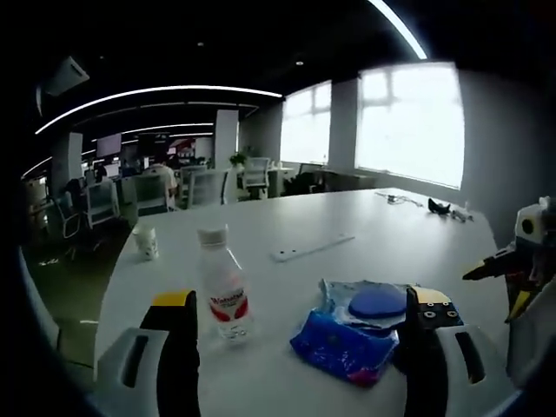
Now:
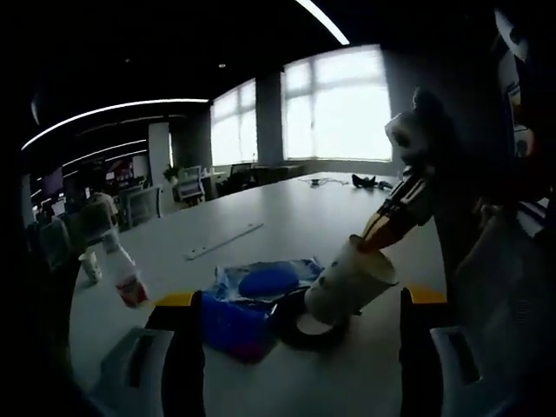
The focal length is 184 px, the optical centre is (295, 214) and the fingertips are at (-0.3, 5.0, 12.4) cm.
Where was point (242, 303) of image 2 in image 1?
[358, 326]
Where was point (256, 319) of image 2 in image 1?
[384, 347]
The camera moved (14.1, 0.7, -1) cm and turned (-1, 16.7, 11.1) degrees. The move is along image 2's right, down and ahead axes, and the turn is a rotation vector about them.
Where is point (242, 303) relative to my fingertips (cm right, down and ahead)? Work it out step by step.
In image 1: (358, 326)
Lens distortion: too large to triangulate
Depth by eye ≈ 26.6 cm
Right of the camera ≈ -8.6 cm
Down from the camera ≈ 14.6 cm
From the fingertips = (right, down, depth) - fingertips = (-8.6, 14.6, 26.6) - (-0.3, 5.0, 12.4) = (-8.3, 9.6, 14.2) cm
Between the fingers? no
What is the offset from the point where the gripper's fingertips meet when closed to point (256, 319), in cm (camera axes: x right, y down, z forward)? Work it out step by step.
In image 1: (384, 347)
Lens distortion: too large to triangulate
Depth by eye ≈ 21.5 cm
Right of the camera ≈ -5.2 cm
Down from the camera ≈ 14.1 cm
From the fingertips = (right, down, depth) - fingertips = (-5.2, 14.1, 21.5) - (-0.3, 5.0, 12.4) = (-4.9, 9.1, 9.1) cm
Between the fingers? no
